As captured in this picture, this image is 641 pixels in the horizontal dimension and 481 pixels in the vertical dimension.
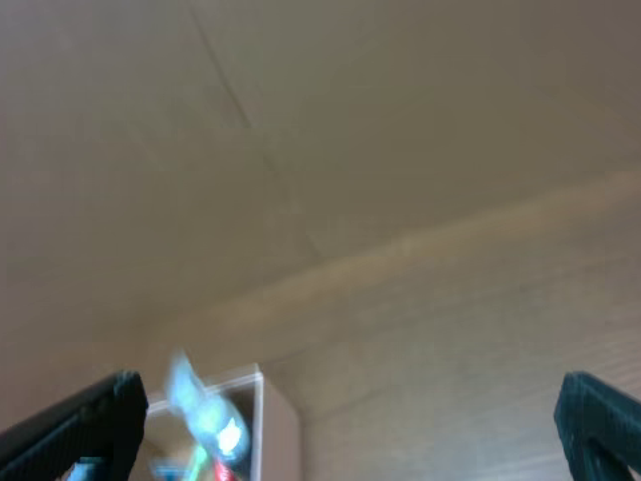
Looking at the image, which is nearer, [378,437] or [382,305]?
[378,437]

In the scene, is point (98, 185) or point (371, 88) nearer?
point (371, 88)

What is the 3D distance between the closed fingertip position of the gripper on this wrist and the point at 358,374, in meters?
0.463

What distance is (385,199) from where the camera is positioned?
0.630m

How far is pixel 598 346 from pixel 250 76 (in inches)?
19.21

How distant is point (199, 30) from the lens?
0.470 m

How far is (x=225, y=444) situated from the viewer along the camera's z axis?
42.1 centimetres

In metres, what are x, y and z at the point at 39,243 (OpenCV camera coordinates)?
(-0.415, 0.005, 0.661)

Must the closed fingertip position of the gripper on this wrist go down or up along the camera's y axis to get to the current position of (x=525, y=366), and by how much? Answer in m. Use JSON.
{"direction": "down", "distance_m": 0.104}

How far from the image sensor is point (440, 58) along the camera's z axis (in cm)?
49.6

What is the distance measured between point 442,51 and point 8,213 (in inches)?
24.28

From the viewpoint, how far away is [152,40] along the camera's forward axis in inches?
18.78

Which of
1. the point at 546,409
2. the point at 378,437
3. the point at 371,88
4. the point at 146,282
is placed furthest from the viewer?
the point at 146,282

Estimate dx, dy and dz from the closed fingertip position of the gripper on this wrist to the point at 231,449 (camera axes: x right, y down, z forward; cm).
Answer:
(-9.0, 16.6, 32.6)

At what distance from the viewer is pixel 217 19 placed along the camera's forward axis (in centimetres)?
46.3

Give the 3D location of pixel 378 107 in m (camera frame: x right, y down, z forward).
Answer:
(0.073, -0.165, 0.536)

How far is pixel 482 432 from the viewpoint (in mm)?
430

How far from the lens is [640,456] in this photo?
0.065m

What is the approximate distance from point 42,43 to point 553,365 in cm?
64.7

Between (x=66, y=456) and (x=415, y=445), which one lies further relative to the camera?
(x=415, y=445)

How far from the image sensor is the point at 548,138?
569 mm

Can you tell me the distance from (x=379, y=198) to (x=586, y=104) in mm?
297

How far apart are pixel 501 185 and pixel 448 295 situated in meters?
0.189

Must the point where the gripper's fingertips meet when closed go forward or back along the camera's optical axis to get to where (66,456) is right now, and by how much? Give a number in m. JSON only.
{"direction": "back", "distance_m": 0.021}

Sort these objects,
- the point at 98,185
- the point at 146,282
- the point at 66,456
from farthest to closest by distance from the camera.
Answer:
the point at 146,282 → the point at 98,185 → the point at 66,456

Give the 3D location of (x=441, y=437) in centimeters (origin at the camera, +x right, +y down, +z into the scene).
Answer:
(12.6, 20.5, 44.3)

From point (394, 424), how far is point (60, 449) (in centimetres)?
45.2
